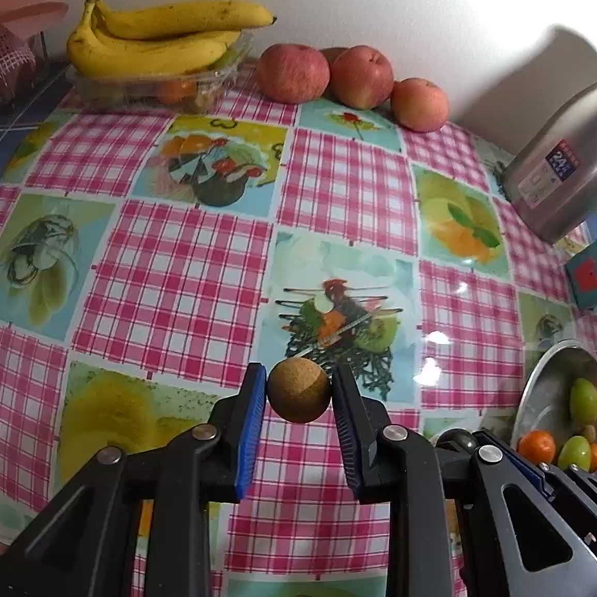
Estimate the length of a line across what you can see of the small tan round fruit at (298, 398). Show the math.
Real size ≈ 2.6 cm
Edges: (298, 357), (298, 423)
Size in pixels = 423 − 357 = 66 px
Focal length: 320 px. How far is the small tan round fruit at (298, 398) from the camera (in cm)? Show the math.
Distance = focal length × real size ÷ size in pixels = 320 × 2.6 ÷ 66 = 12.6 cm
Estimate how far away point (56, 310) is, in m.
0.18
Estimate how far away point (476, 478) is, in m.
0.06
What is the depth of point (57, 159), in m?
0.22
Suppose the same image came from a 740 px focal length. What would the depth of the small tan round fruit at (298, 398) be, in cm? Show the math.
Distance = focal length × real size ÷ size in pixels = 740 × 2.6 ÷ 66 = 29.2 cm
